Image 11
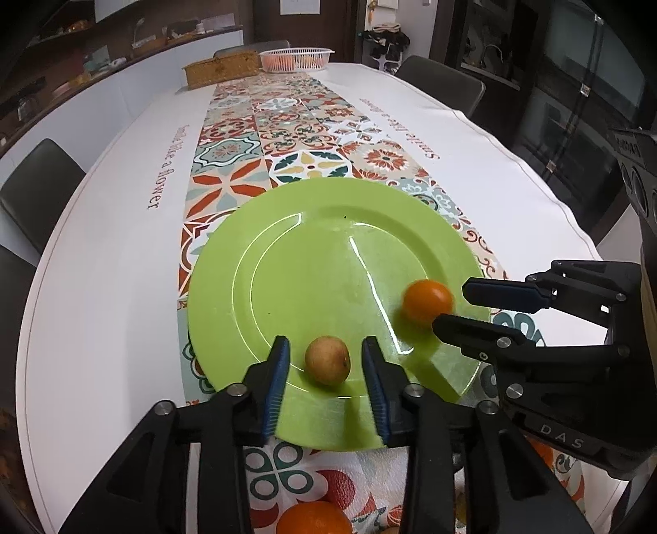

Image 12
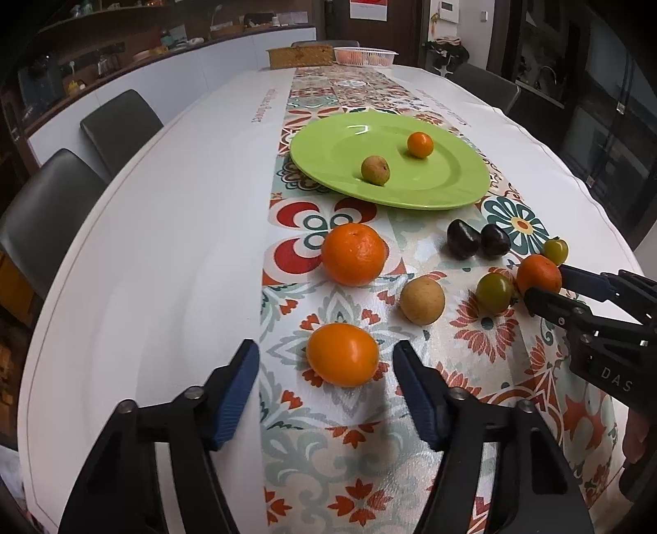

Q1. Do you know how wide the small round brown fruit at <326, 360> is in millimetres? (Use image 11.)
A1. around 25 mm

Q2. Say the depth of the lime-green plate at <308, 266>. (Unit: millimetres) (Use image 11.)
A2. around 191 mm

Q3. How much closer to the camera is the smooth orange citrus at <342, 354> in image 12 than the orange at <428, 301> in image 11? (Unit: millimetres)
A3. 34 mm

